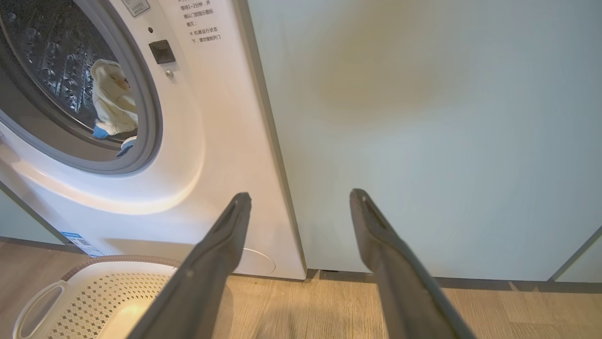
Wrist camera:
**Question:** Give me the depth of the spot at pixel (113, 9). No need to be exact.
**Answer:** 23 centimeters.

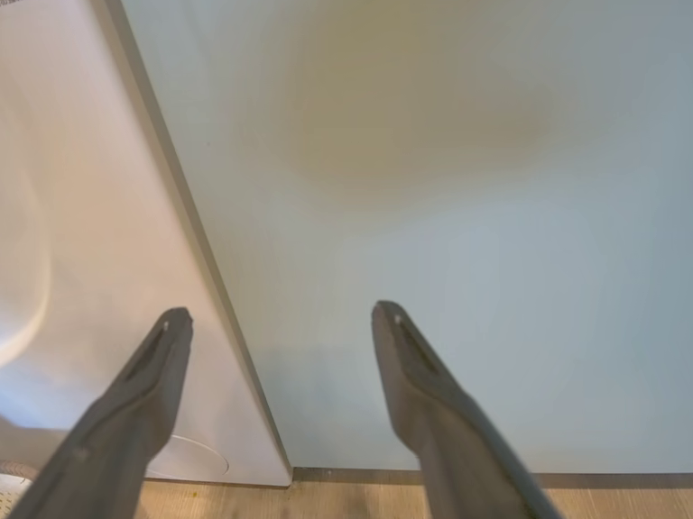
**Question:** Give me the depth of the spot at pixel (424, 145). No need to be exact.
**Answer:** 20 centimeters.

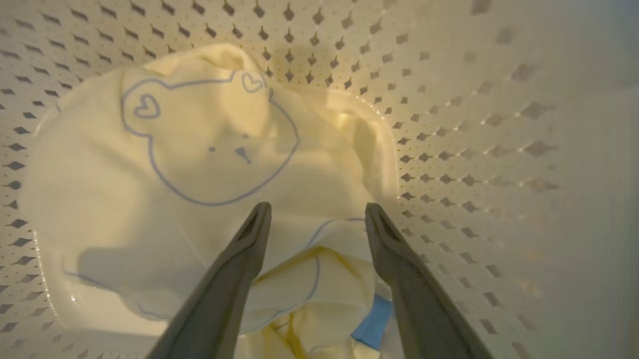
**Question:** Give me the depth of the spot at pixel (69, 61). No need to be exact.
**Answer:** 13 centimeters.

